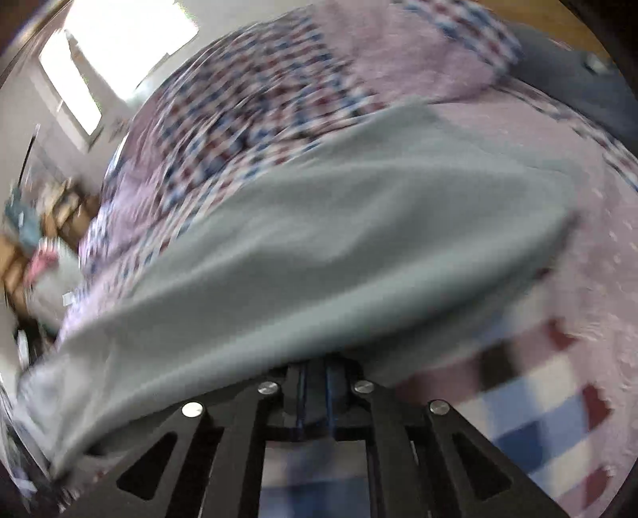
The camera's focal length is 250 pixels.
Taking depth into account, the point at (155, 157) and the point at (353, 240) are 714 mm apart.
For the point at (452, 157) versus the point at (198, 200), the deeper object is the point at (198, 200).
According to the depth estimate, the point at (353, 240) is 150 mm from the camera.
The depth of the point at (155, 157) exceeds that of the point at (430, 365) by 445 mm.
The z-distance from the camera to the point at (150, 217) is 482 mm.
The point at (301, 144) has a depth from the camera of 354 mm.
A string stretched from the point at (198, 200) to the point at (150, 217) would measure 213 mm.
